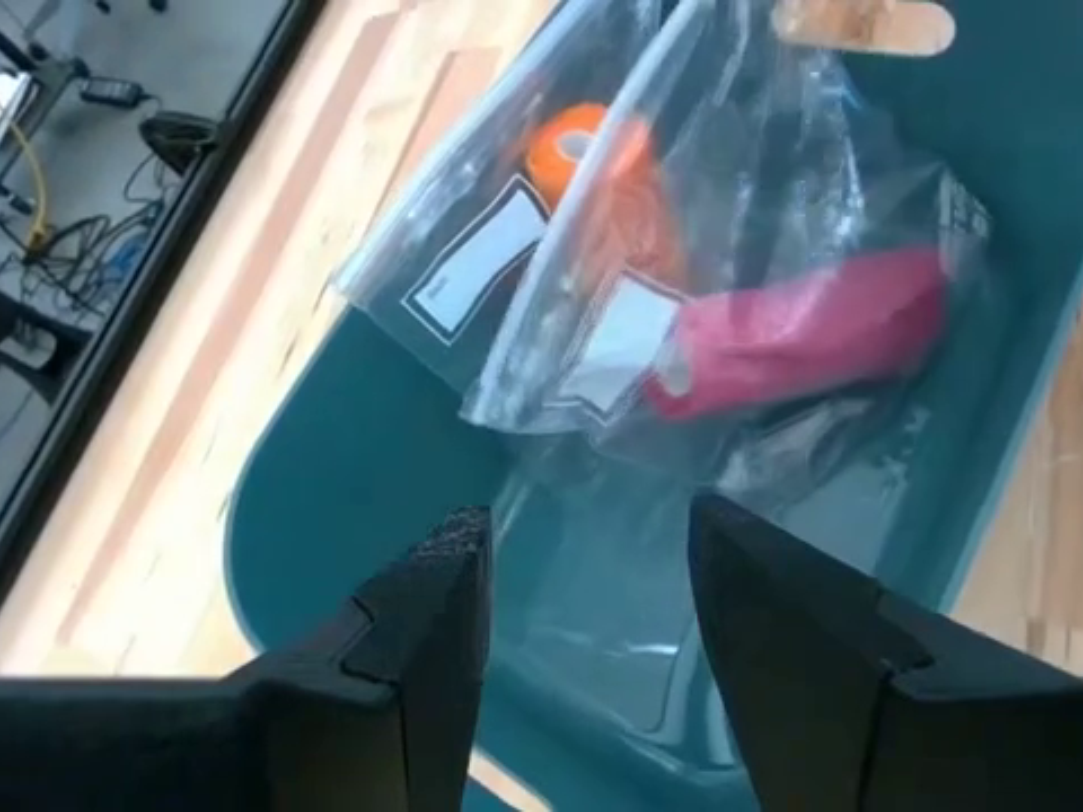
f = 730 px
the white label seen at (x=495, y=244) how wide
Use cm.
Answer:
1.9
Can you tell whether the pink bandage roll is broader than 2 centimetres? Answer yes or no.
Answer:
Yes
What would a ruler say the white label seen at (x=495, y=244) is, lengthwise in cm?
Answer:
5.2
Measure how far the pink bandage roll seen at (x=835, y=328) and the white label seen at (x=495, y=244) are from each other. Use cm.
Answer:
11.4
